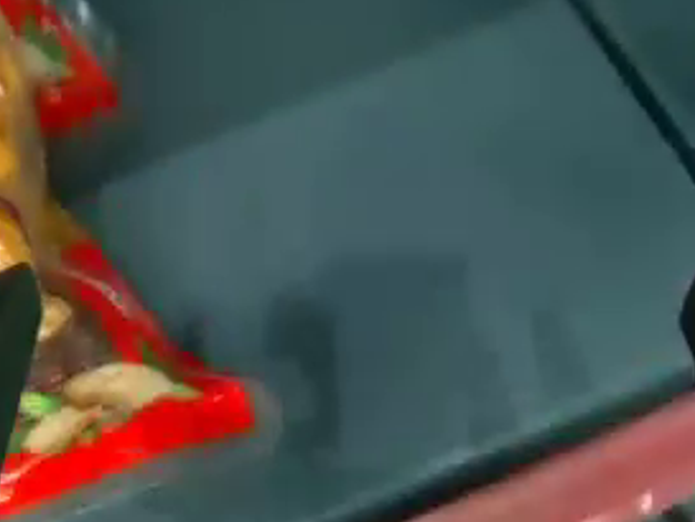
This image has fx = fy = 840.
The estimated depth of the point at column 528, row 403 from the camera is 242 millimeters.
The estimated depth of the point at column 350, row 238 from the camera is 269 millimeters.
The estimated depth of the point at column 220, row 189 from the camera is 279 millimeters.
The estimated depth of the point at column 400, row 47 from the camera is 300 millimeters.
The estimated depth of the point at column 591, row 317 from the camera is 253 millimeters.
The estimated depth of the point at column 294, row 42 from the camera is 304 millimeters.
